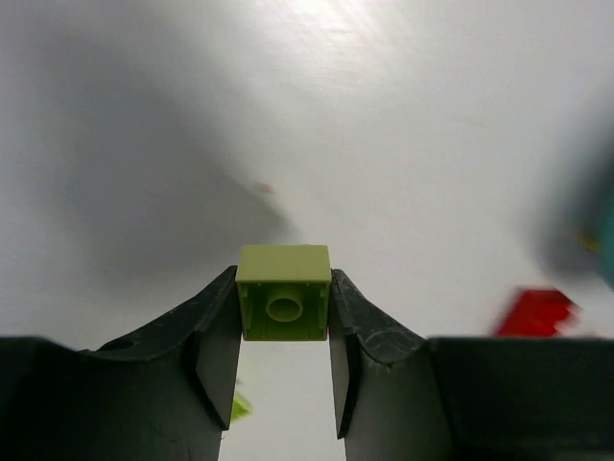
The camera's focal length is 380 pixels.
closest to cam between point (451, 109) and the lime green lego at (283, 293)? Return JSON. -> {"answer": "lime green lego at (283, 293)"}
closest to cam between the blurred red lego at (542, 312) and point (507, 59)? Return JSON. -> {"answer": "point (507, 59)"}
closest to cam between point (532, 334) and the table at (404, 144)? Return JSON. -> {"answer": "table at (404, 144)"}
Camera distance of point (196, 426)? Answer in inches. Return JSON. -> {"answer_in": 3.1}
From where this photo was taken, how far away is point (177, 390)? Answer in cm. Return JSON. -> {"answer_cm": 6.7}
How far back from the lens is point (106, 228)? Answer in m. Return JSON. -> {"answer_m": 0.157}
